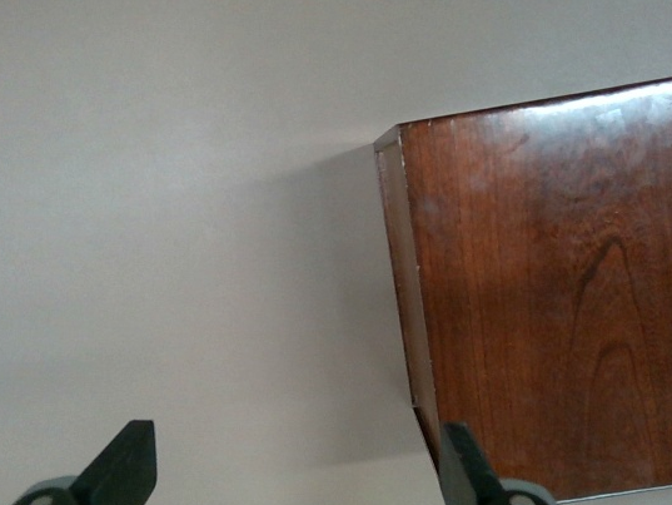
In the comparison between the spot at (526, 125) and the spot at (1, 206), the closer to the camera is the spot at (526, 125).
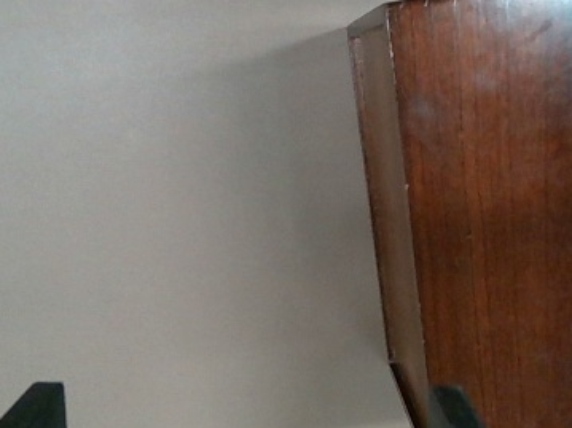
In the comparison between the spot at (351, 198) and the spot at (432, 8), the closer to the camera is the spot at (432, 8).
